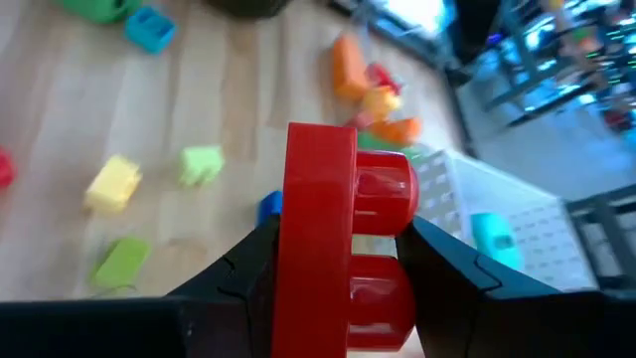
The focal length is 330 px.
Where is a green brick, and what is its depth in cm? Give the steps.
Pixel: (117, 269)
Edge pixels: (107, 256), (137, 272)
Apparent size = sqrt((137 - 107)**2 + (272 - 256)**2) = 34 px
Actual size ~ 2.1 cm
Depth = focal length * actual size / apparent size = 330 * 2.1 / 34 = 20.4 cm
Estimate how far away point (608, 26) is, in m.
3.191
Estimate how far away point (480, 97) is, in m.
3.320
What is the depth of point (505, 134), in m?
3.217
